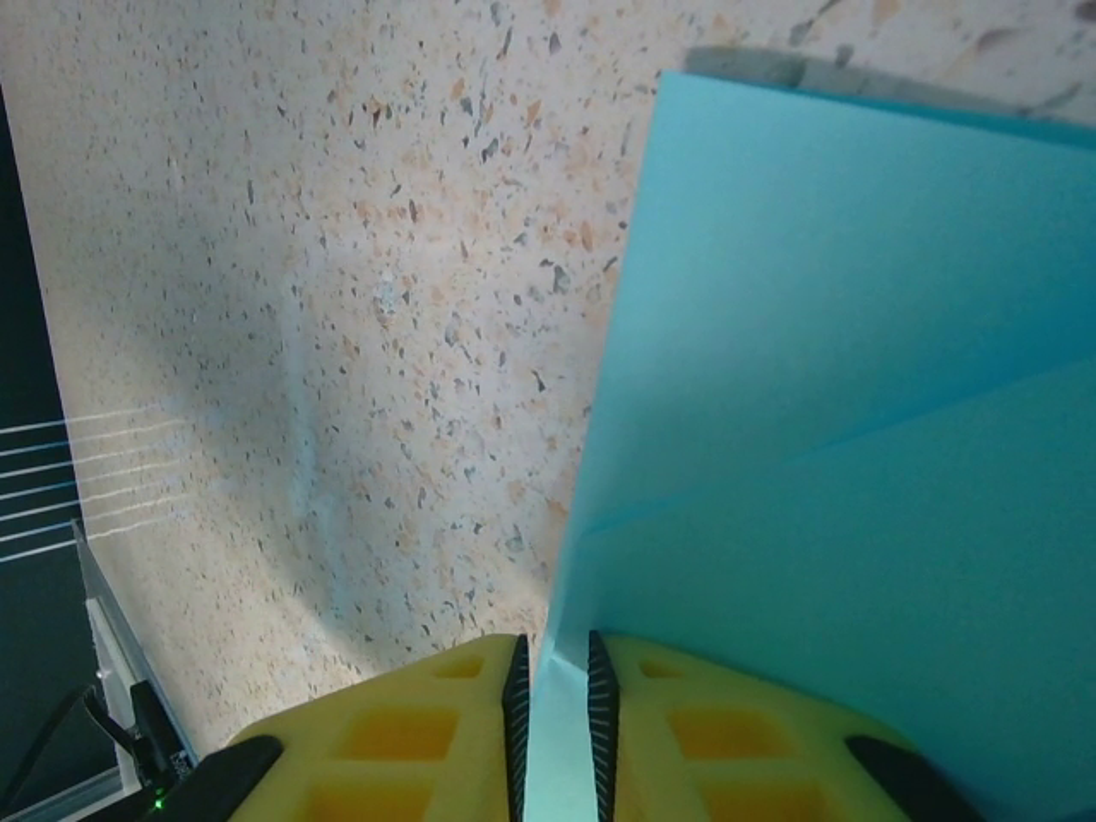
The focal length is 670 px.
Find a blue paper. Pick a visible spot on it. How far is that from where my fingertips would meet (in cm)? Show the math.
Where the fingertips would meet: pixel (560, 667), depth ≈ 9.3 cm
Blue paper: pixel (834, 495), depth ≈ 6.6 cm
Forward = object depth - fingertip depth = 6.6 - 9.3 = -2.7 cm
Right of the fingertips ≈ 2.7 cm
Down from the fingertips ≈ -2.7 cm
Total distance = √(forward² + right² + down²) = √((-2.7)² + 2.7² + (-2.7)²) = 4.7 cm
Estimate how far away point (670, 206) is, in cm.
7.3
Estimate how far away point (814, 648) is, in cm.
7.1
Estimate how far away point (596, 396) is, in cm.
8.6
